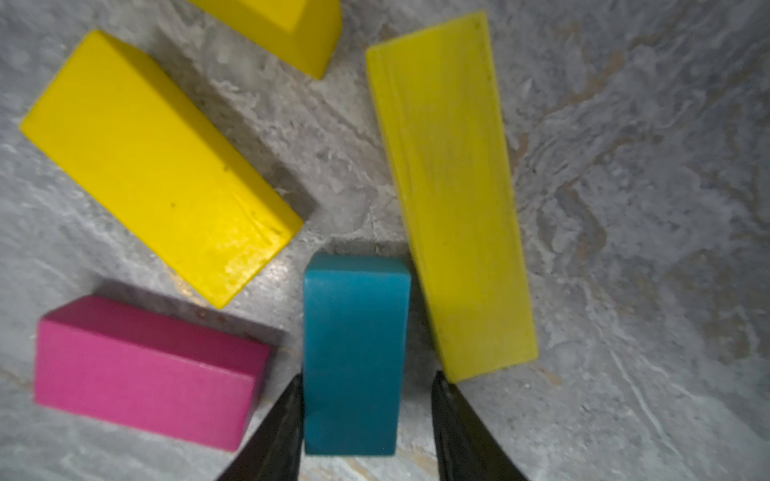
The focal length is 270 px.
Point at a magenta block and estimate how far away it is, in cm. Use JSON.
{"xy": [140, 369], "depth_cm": 7.9}
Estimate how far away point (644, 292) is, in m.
0.095
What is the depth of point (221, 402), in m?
0.082
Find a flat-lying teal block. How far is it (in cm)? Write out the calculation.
Position in the image: (357, 289)
Edges: (304, 353), (403, 359)
Size in pixels = sqrt((403 - 304)**2 + (359 - 353)**2) = 99 px
Real size ~ 2.9 cm
Depth = focal length * real size / size in pixels = 270 * 2.9 / 99 = 7.9 cm
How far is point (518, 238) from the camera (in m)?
0.075
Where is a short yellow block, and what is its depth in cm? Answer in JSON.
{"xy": [113, 121], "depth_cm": 6.3}
